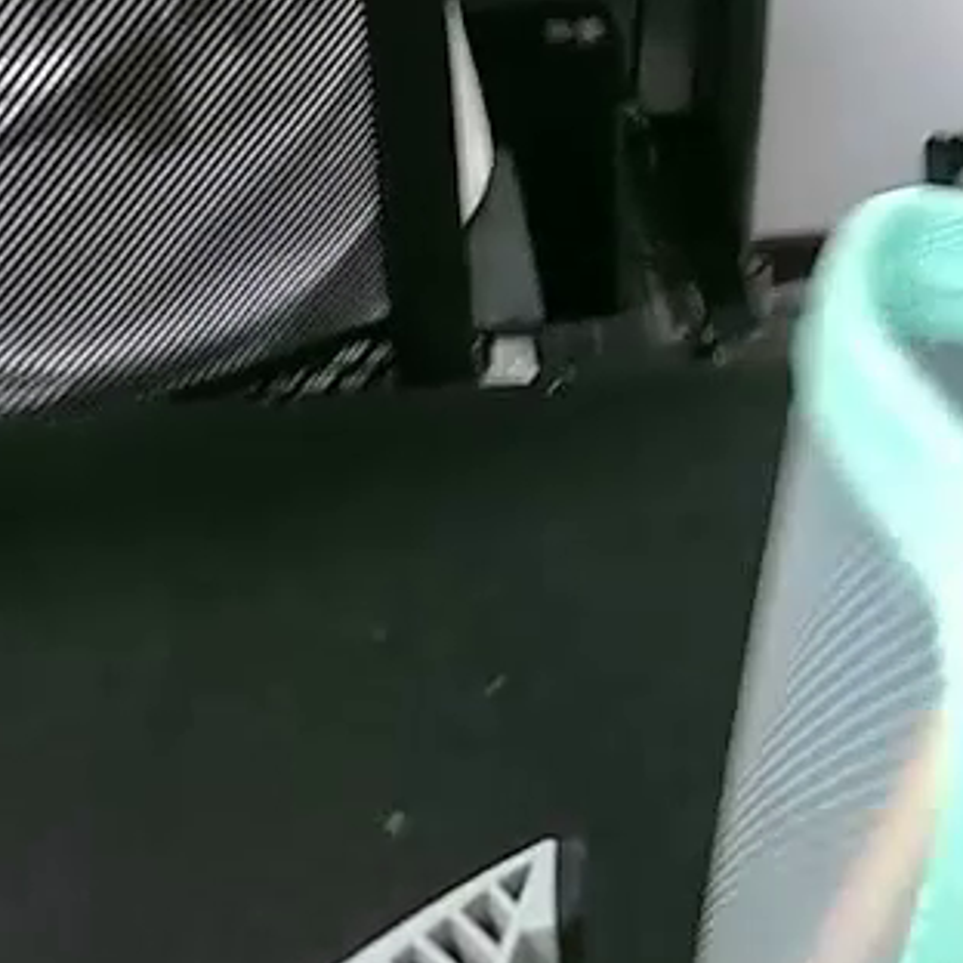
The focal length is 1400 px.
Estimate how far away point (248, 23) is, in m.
0.539
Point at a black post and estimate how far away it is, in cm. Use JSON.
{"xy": [424, 242], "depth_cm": 61.4}
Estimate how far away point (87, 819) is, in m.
0.355
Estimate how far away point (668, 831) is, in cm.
35.4
